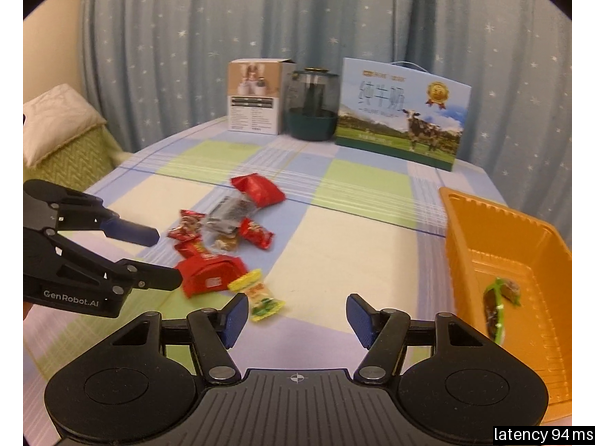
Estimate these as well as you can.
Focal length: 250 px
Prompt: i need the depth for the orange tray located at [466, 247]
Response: 18.8 cm

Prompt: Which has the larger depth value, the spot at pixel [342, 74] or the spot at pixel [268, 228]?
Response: The spot at pixel [342, 74]

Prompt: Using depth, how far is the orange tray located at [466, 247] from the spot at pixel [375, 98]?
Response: 40.0 cm

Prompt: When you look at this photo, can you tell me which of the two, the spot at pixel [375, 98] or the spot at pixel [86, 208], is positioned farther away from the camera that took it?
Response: The spot at pixel [375, 98]

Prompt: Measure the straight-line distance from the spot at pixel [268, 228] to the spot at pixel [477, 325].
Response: 23.9 cm

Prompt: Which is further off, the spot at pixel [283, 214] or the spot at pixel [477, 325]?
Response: The spot at pixel [283, 214]

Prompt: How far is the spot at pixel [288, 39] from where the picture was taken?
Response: 59.9 cm

